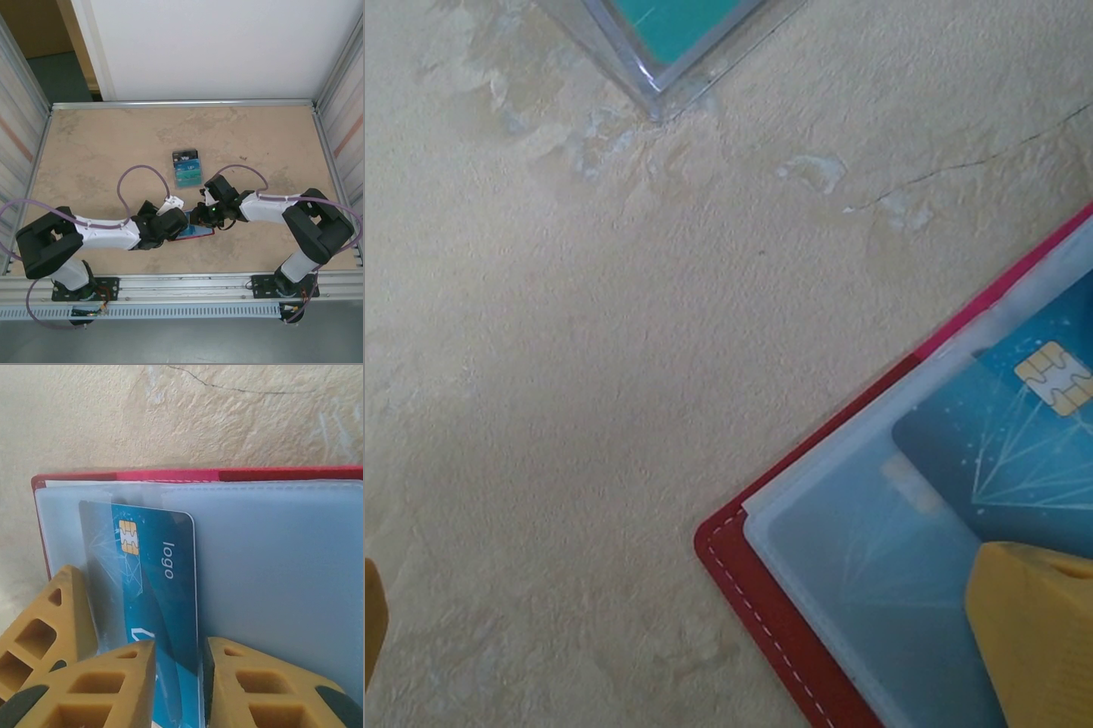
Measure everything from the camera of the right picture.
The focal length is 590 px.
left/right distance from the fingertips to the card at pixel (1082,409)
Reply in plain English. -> The horizontal offset in the image from the tool tip to the card at pixel (1082,409) is 6.7 centimetres right.
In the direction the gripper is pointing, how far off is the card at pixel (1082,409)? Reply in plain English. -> Projected onto the approach axis, the distance from the fingertips to the card at pixel (1082,409) comes to 1.4 centimetres.
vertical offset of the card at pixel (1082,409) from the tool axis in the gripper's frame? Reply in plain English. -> Looking through the wrist camera, the vertical separation between the gripper's forward line and the card at pixel (1082,409) is 2.3 centimetres up.
